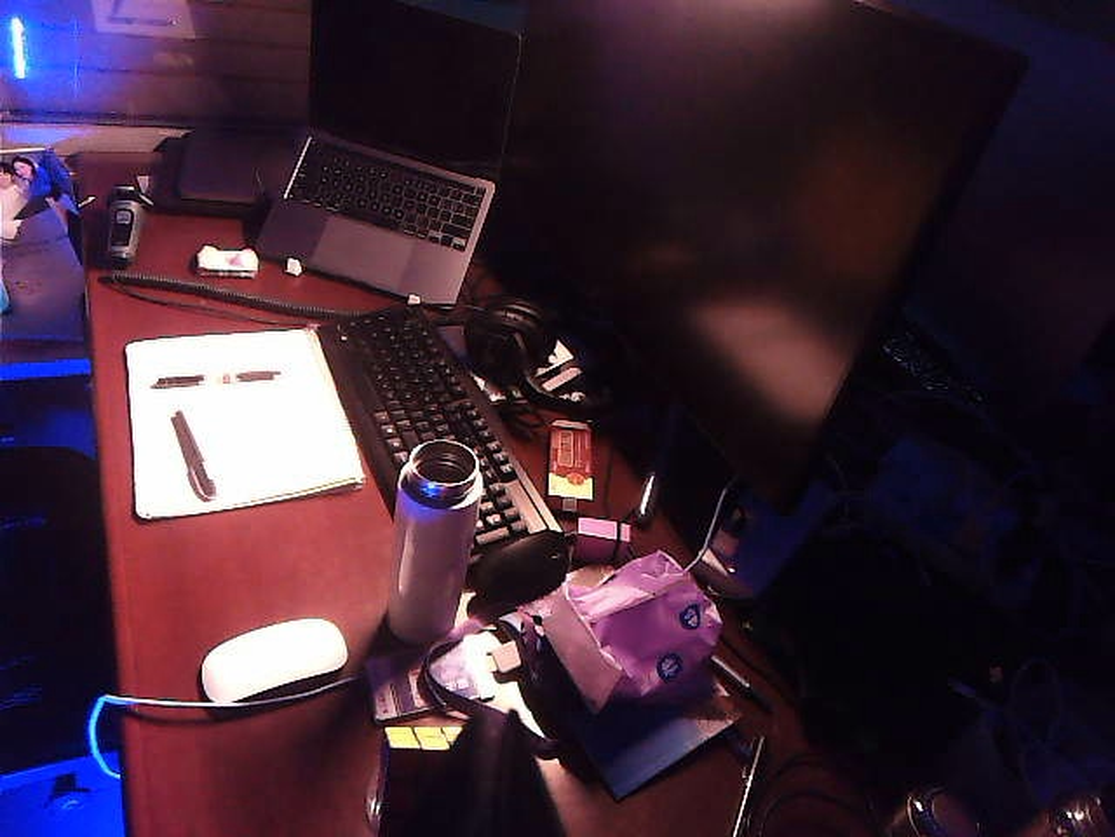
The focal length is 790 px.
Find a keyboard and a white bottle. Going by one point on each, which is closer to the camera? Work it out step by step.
Keyboard: at (408, 393), depth ≈ 96.3 cm
White bottle: at (439, 492), depth ≈ 61.5 cm
Compare the depths: 61.5 < 96.3
Closer to the camera: white bottle
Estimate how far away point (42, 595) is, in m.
1.024
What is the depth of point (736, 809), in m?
0.660
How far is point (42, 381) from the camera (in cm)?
120.1
